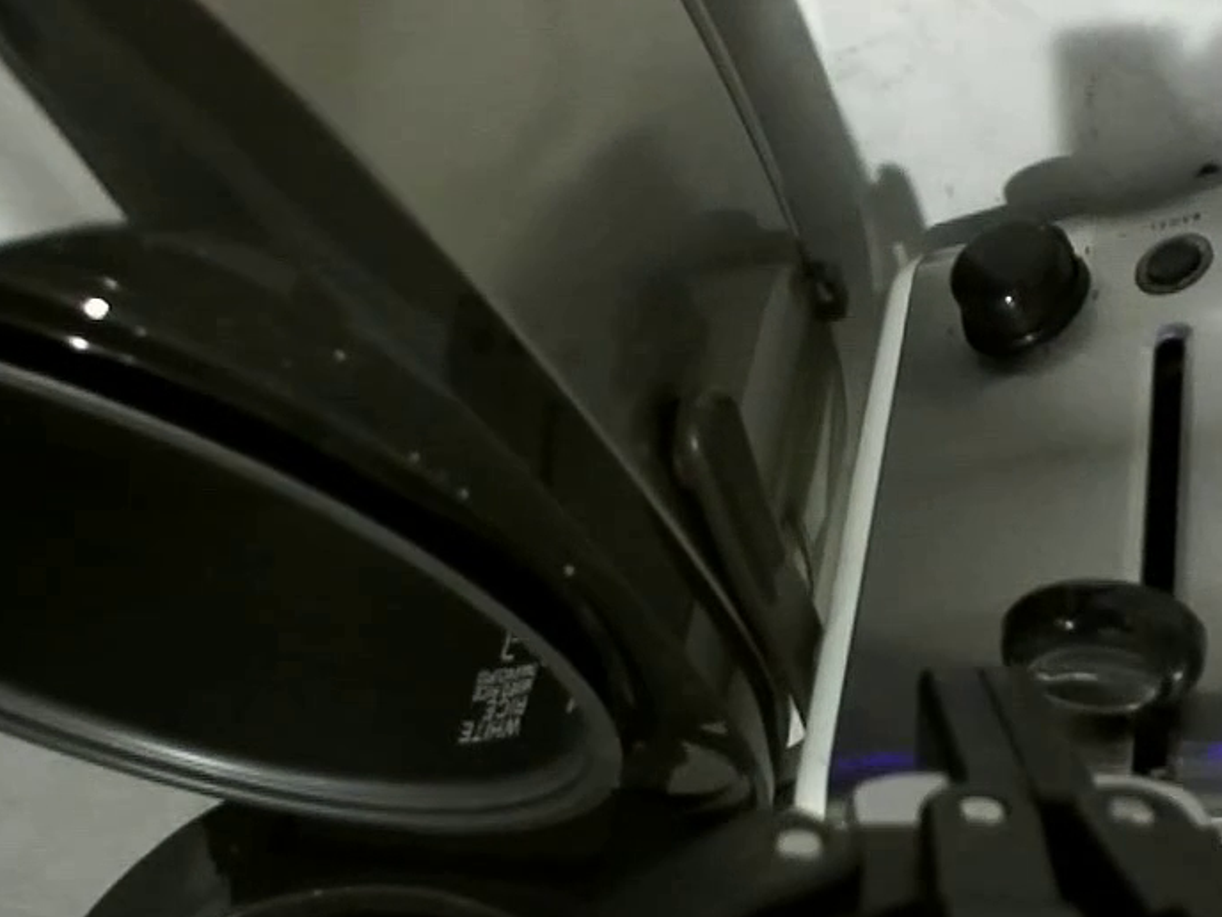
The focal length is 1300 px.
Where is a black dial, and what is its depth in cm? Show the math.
Location: (1016, 278)
Edge pixels: (962, 313), (1076, 256)
Apparent span = √((1076 − 962)² + (313 − 256)²) = 127 px
Physical span ≈ 2.7 cm
Distance from the camera = focal length × physical span ÷ apparent span = 1300 × 2.7 ÷ 127 = 27.6 cm
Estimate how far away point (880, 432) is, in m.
0.305
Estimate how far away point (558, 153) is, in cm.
21.0
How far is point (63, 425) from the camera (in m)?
0.352
